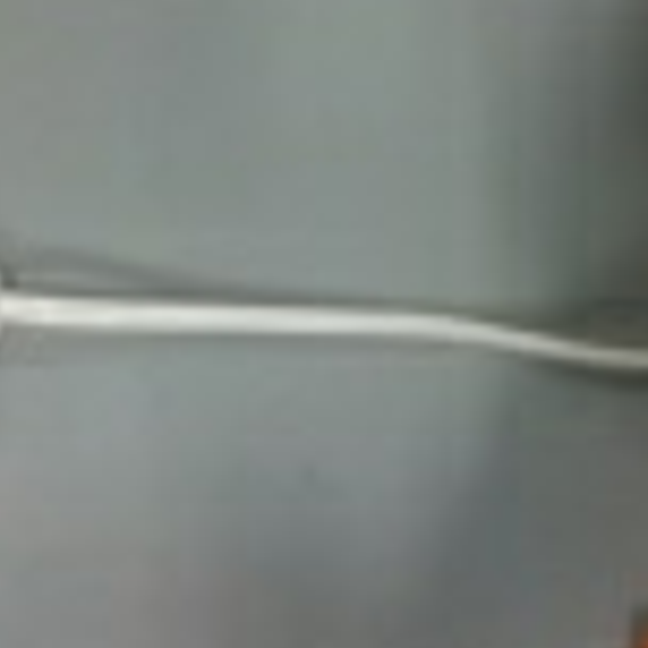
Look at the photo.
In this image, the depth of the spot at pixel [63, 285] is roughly 33 centimeters.
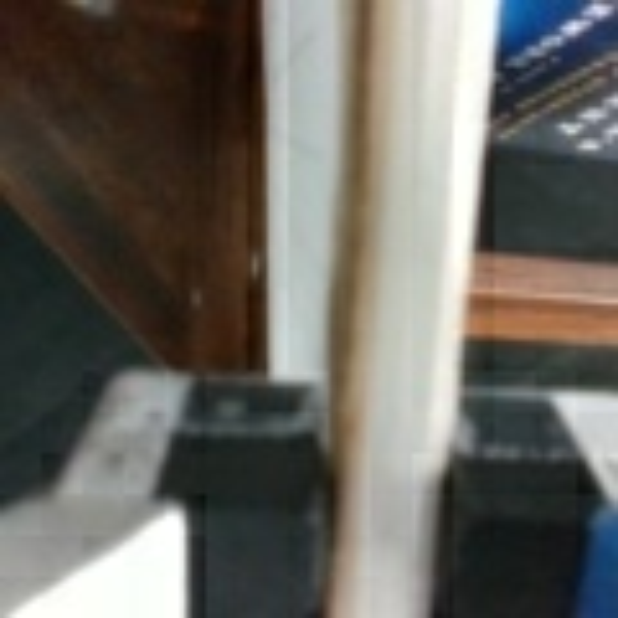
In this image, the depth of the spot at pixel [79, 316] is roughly 61 centimeters.
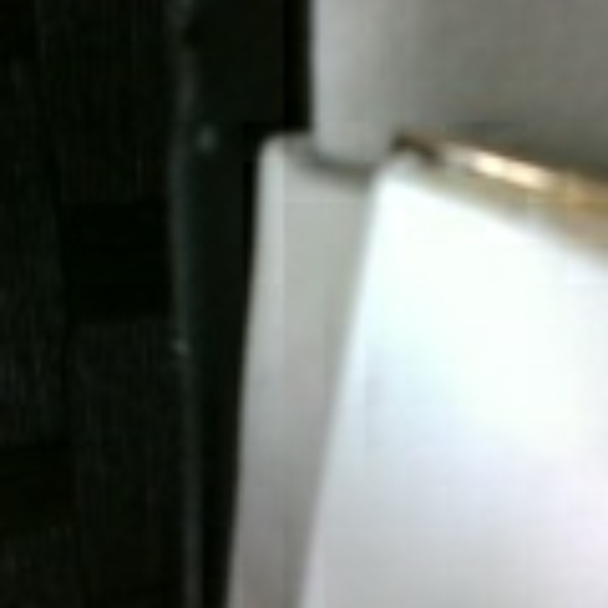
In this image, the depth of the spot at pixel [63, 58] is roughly 16 centimeters.
